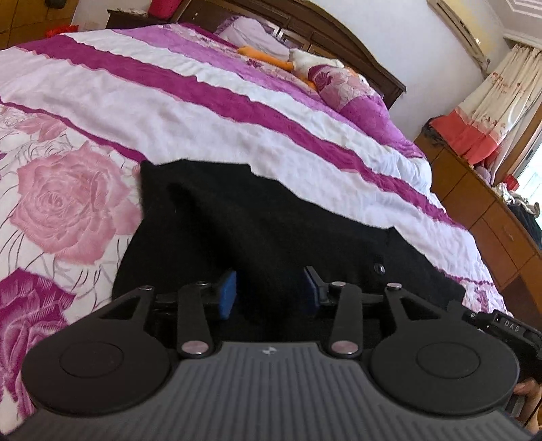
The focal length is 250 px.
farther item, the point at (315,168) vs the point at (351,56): The point at (351,56)
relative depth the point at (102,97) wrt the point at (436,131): -169 cm
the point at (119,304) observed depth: 8 cm
